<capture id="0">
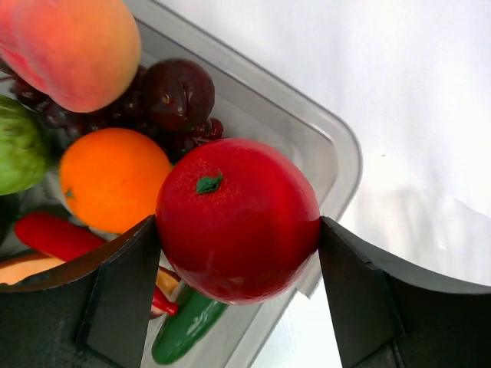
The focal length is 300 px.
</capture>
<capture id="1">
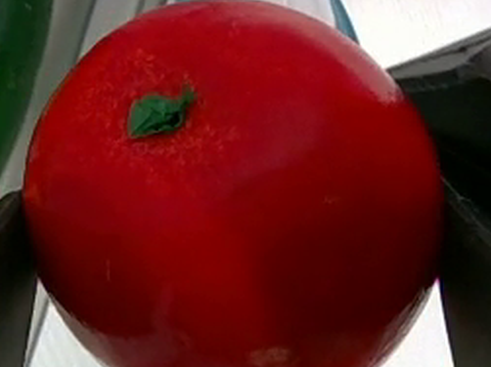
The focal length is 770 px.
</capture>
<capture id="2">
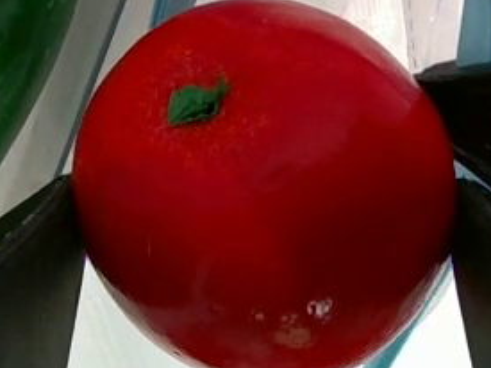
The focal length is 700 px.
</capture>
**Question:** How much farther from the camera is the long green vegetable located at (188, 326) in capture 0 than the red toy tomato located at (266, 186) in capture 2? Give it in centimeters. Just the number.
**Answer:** 14.8

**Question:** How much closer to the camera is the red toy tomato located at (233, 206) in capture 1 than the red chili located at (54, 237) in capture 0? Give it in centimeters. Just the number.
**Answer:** 13.6

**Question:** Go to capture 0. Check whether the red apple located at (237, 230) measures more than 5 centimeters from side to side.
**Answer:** Yes.

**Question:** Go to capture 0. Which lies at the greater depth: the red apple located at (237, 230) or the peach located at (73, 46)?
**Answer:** peach

